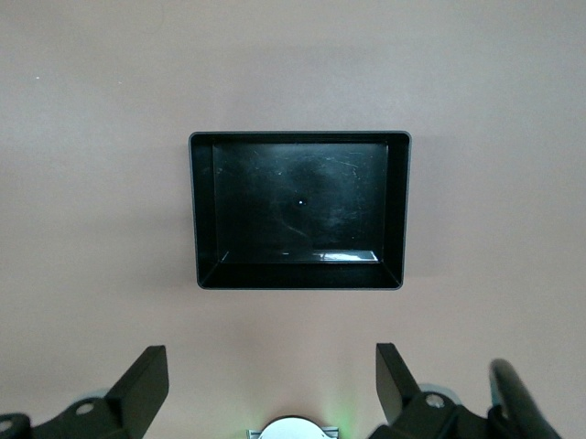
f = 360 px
pixel (196, 114) range from camera: 60.7 centimeters
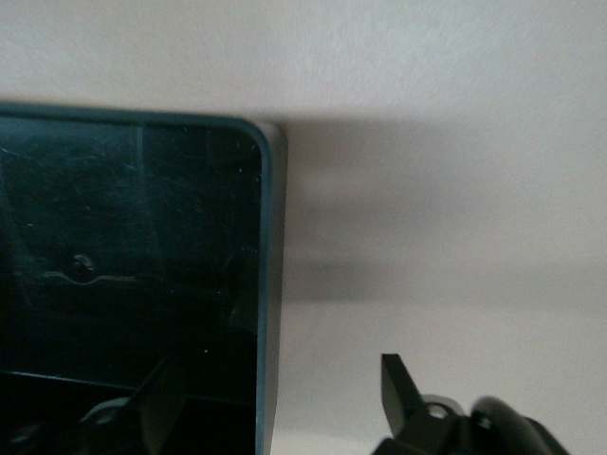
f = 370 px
pixel (386, 341) range from camera: 27.4 centimeters
